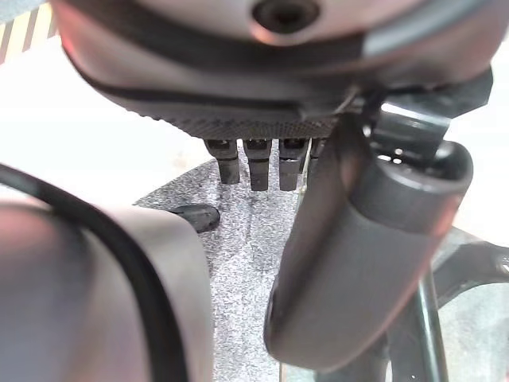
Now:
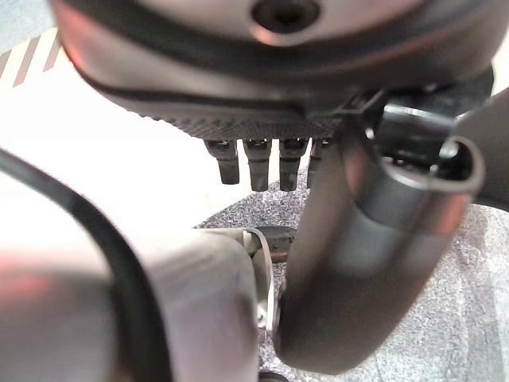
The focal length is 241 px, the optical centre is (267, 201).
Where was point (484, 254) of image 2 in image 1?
hidden
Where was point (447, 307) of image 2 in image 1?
hidden
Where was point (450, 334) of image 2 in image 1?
hidden
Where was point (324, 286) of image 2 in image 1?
on the gripper
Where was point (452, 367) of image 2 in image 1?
hidden
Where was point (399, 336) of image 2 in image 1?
hidden
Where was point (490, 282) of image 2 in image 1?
hidden
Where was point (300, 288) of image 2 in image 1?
on the gripper
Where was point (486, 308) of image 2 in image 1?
hidden
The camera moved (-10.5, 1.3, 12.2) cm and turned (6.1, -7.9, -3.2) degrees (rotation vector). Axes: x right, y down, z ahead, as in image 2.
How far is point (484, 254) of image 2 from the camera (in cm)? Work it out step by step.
In image 1: hidden, so can't triangulate
Depth ≈ 51.8 cm
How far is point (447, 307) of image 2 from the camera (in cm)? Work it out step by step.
In image 1: hidden, so can't triangulate
Depth ≈ 48.7 cm
